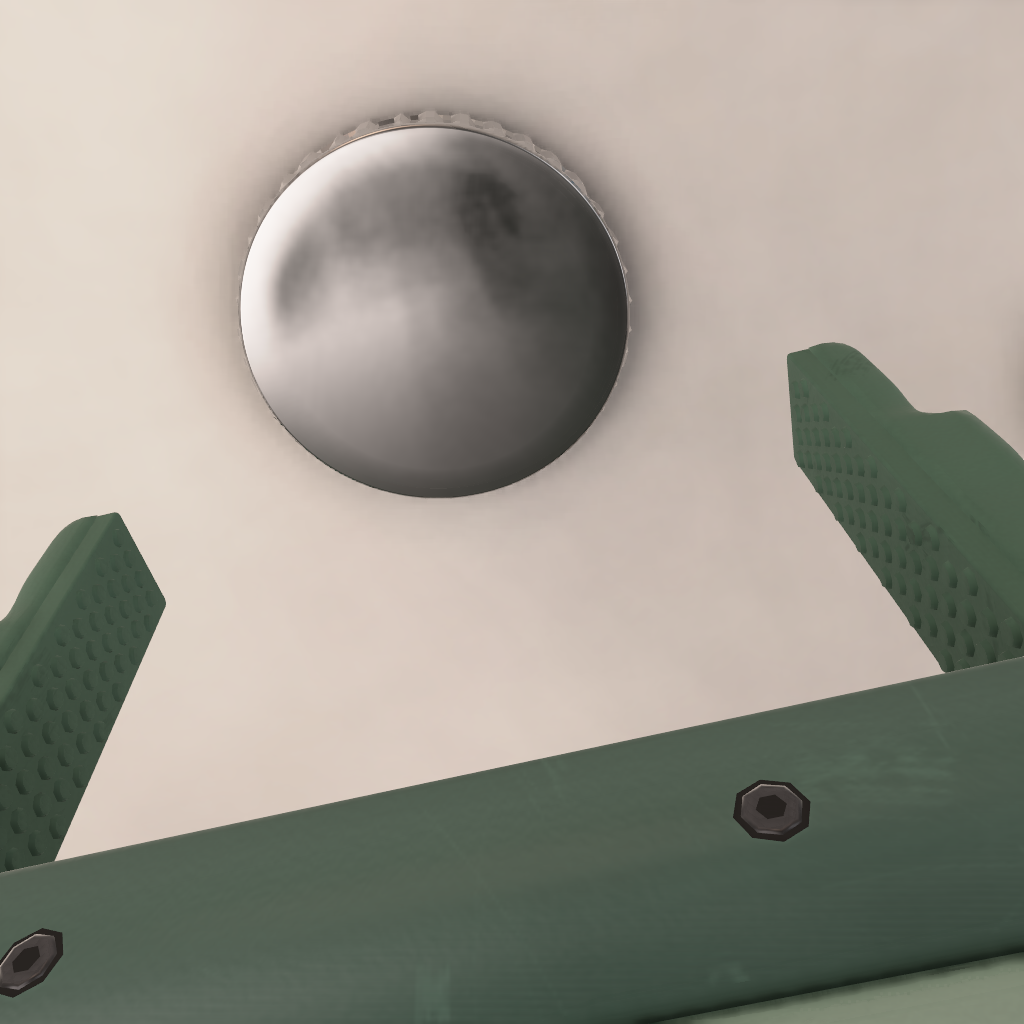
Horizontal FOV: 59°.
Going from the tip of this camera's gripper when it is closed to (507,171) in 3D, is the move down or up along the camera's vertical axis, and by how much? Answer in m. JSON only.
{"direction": "up", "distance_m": 0.069}

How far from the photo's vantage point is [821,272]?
0.226m

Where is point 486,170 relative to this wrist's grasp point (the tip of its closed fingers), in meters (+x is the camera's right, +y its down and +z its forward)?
(0.003, -0.069, 0.044)

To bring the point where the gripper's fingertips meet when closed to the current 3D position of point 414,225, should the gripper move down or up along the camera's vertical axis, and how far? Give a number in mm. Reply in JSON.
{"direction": "up", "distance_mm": 59}

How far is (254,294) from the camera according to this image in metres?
0.208

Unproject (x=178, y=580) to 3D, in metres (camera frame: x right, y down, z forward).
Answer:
(-0.096, 0.020, 0.261)

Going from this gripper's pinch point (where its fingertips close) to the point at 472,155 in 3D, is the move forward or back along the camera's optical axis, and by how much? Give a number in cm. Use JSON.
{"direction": "forward", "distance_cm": 4.3}

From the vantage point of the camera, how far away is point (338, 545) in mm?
258

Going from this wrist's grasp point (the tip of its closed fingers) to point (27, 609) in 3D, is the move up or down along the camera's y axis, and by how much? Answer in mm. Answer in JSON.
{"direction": "down", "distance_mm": 18}

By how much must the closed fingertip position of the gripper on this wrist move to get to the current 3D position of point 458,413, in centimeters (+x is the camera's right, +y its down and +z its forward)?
(-0.5, -2.0, 7.4)

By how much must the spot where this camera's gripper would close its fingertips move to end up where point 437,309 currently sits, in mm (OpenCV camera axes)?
(-9, -43, 60)

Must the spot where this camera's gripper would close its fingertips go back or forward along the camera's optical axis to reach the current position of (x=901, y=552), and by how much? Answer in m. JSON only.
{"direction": "back", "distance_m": 0.041}

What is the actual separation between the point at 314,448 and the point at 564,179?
0.290 feet

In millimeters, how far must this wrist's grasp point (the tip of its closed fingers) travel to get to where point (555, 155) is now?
95

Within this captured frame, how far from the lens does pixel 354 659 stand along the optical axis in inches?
11.03

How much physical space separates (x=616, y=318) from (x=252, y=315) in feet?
0.279

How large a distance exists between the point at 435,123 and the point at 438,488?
88 mm

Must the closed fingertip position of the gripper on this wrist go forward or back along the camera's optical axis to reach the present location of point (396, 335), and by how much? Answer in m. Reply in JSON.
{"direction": "forward", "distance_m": 0.062}

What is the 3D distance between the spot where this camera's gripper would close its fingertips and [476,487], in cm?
8.5

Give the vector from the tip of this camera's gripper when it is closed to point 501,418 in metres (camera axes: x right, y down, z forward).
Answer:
(0.006, -0.019, 0.075)
